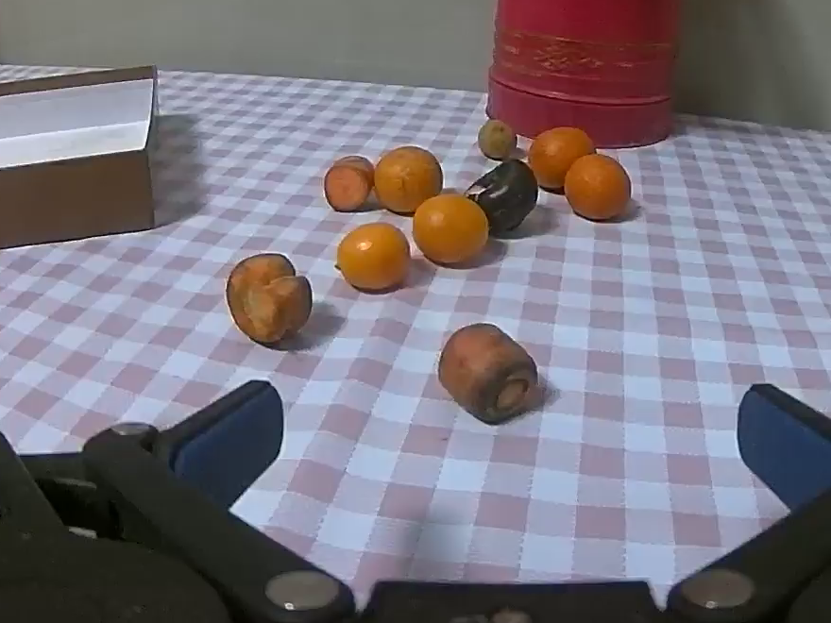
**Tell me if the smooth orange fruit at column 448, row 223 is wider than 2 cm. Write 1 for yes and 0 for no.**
1

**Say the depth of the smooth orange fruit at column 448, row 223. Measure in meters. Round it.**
0.33 m

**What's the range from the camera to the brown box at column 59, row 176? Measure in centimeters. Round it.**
31 cm

